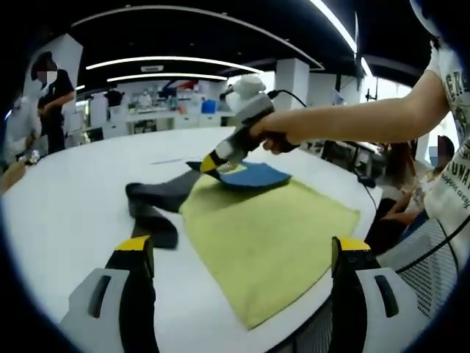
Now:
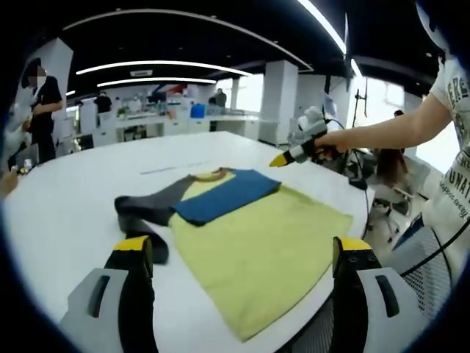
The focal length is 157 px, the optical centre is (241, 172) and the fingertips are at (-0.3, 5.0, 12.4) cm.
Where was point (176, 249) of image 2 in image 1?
[186, 236]
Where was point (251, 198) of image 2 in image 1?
[261, 189]
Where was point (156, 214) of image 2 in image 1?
[166, 201]
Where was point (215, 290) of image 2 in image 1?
[222, 277]
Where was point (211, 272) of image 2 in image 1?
[219, 260]
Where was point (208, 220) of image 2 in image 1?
[219, 209]
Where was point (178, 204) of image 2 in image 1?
[189, 193]
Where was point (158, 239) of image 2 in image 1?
[168, 225]
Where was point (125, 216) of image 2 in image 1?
[136, 202]
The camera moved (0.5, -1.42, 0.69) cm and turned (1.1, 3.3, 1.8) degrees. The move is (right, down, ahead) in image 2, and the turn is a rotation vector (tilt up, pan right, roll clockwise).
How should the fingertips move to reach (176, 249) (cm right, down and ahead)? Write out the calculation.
Same point in image 1: (186, 236)
Lens distortion: too large to triangulate
Depth ≈ 22.4 cm
Right of the camera ≈ -10.9 cm
Down from the camera ≈ 12.9 cm
From the fingertips = (right, down, depth) − fingertips = (-10.9, 12.9, 22.4) − (-0.3, 5.0, 12.4) = (-10.6, 7.9, 10.0) cm
Between the fingers? no
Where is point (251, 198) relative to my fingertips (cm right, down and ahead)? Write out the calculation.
Same point in image 1: (261, 189)
Lens distortion: small
With the camera's turn undone = (261, 189) rotated by (-1.1, -3.3, -1.8) degrees = (252, 191)
Parallax in y = 191 − 198 = -7 px, too small to triangulate
Depth ≈ 38.4 cm
Right of the camera = (x − centre x) × depth ÷ focal length = (251 − 241) × 38.4 ÷ 157 = 2.4 cm
Down from the camera = (y − centre y) × depth ÷ focal length = (198 − 172) × 38.4 ÷ 157 = 6.4 cm
From the fingertips = (right, down, depth) − fingertips = (2.4, 6.4, 38.4) − (-0.3, 5.0, 12.4) = (2.7, 1.4, 26.0) cm
Between the fingers? no
